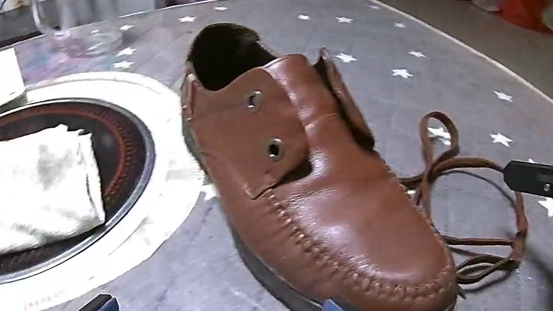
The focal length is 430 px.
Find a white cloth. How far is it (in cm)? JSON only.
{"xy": [22, 193], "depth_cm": 28.9}
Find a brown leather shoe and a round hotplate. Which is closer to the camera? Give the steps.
Brown leather shoe: pixel (322, 221), depth ≈ 20.5 cm
Round hotplate: pixel (123, 144), depth ≈ 34.6 cm
Depths: 20.5 < 34.6
Closer: brown leather shoe
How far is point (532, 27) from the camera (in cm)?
262.1
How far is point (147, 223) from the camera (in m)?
0.275
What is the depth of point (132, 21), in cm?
57.2
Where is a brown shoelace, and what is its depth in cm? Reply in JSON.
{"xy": [477, 268], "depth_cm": 22.8}
